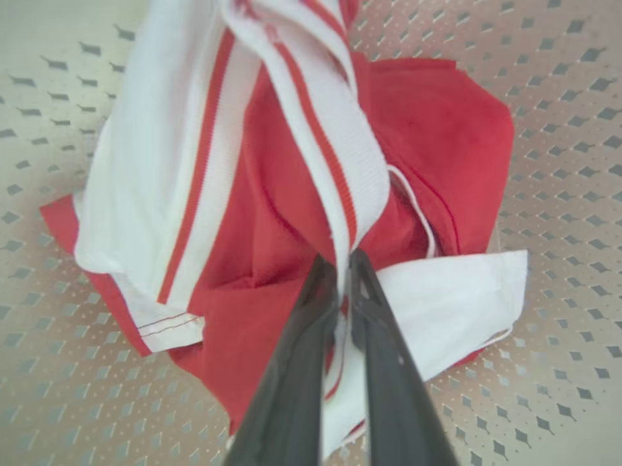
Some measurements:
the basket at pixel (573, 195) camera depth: 13.4 centimeters
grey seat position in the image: not found
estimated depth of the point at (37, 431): 13.8 centimeters
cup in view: no
